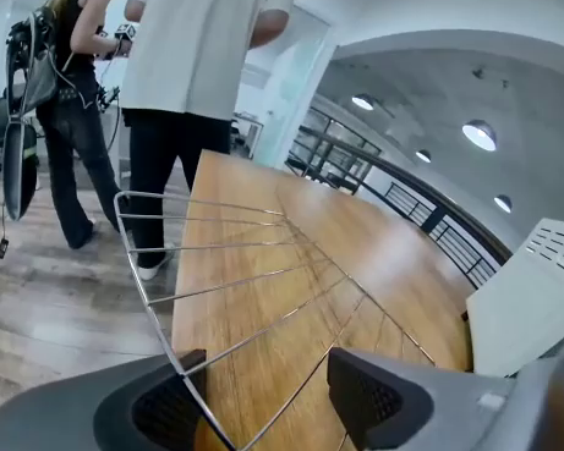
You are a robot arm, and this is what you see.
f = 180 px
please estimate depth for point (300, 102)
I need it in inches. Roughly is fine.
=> 85 in from the camera.
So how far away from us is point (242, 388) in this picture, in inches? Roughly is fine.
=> The camera is 3 in from point (242, 388).
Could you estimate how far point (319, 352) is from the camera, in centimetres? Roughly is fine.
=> Maybe 12 cm.
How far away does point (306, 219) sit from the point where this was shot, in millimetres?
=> Approximately 311 mm.
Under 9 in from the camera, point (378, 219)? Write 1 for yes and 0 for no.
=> 0
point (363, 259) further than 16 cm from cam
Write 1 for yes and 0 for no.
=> 1
